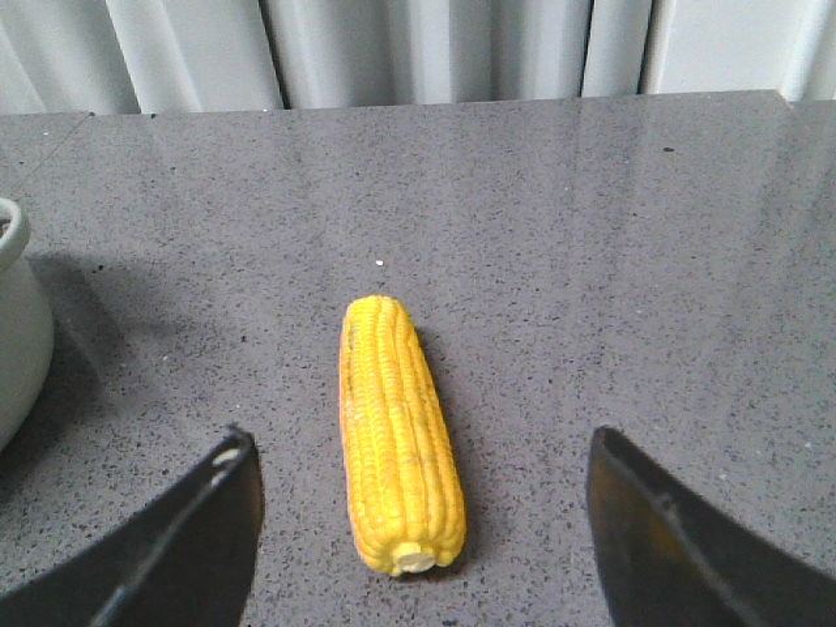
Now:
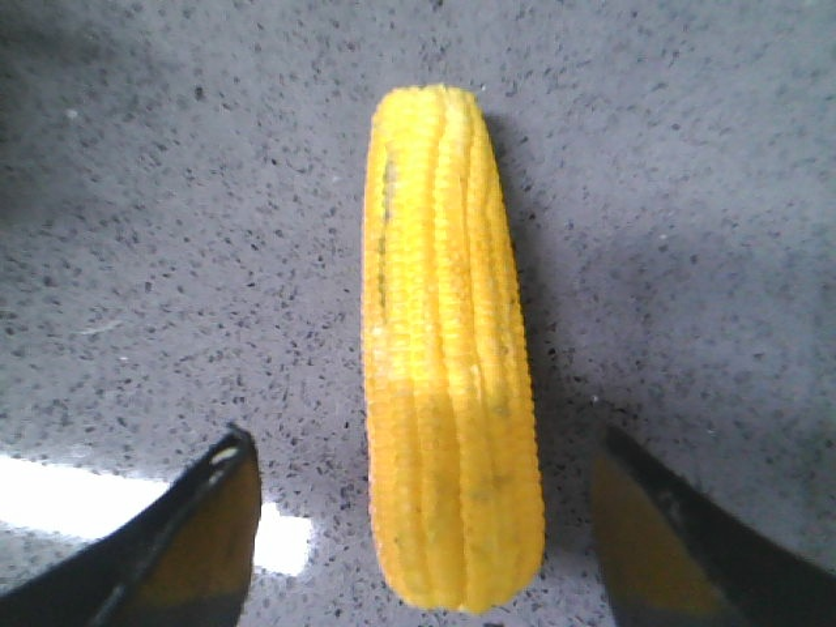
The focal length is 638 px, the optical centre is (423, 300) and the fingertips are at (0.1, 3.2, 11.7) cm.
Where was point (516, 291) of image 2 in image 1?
[432, 385]
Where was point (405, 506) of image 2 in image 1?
[368, 479]
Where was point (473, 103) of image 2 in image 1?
[398, 302]
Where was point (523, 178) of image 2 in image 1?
[439, 354]
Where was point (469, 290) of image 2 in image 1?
[399, 371]
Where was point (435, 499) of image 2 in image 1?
[384, 466]
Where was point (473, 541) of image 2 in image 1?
[410, 486]
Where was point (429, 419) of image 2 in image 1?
[379, 429]
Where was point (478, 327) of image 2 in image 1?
[406, 387]
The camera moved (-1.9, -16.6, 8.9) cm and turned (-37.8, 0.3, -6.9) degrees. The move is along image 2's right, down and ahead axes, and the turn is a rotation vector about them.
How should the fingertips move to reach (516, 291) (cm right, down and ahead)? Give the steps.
In image 1: (432, 385)
Lens distortion: small
Without the rotation = (432, 385) rotated by (37.8, -0.3, 6.9) degrees = (447, -70)
Shift in y = -70 − 291 = -361 px
Pixels from centre = -70 − 300 = -370 px
Depth = (focal length × move down − pixels from centre × move ahead) / shift = (638 × (-16.6) − (-370) × 8.9) / (-361) = (-10590.8 − (-3293)) / (-361) = -7297.8 / (-361) = 20.2 cm
Right of the camera = (x − centre x) × depth / focal length = (516 − 423) × 20.2 / 638 = 2.9 cm
Down from the camera = (y − centre y) × depth / focal length = (291 − 300) × 20.2 / 638 = -0.3 cm
From the fingertips = (right, down, depth) − fingertips = (2.9, -0.3, 20.2) − (0.1, 3.2, 11.7) = (2.8, -3.5, 8.5) cm
Between the fingers? no
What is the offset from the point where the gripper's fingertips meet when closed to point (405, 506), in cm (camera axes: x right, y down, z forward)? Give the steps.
In image 1: (368, 479)
Lens distortion: small
Without the rotation = (368, 479) rotated by (37.8, -0.3, 6.9) degrees = (367, 33)
Shift in y = 33 − 506 = -473 px
Pixels from centre = 33 − 300 = -267 px
Depth = (focal length × move down − pixels from centre × move ahead) / shift = (638 × (-16.6) − (-267) × 8.9) / (-473) = (-10590.8 − (-2376.3)) / (-473) = -8214.5 / (-473) = 17.4 cm
Right of the camera = (x − centre x) × depth / focal length = (405 − 423) × 17.4 / 638 = -0.5 cm
Down from the camera = (y − centre y) × depth / focal length = (506 − 300) × 17.4 / 638 = 5.6 cm
From the fingertips = (right, down, depth) − fingertips = (-0.5, 5.6, 17.4) − (0.1, 3.2, 11.7) = (-0.6, 2.4, 5.7) cm
Between the fingers? no
